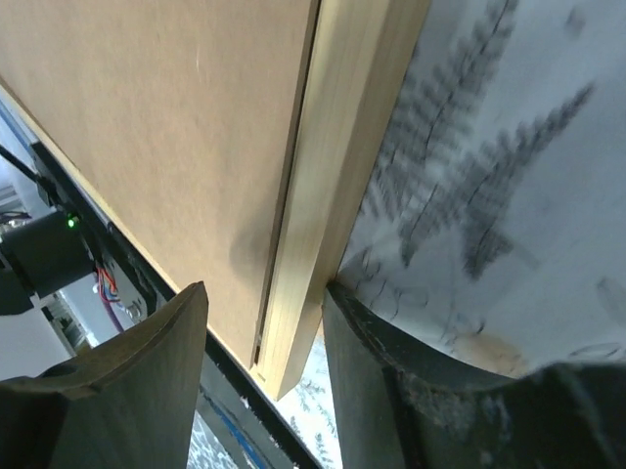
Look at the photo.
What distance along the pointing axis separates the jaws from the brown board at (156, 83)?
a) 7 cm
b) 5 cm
a)
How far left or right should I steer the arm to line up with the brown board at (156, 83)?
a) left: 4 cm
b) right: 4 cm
a)
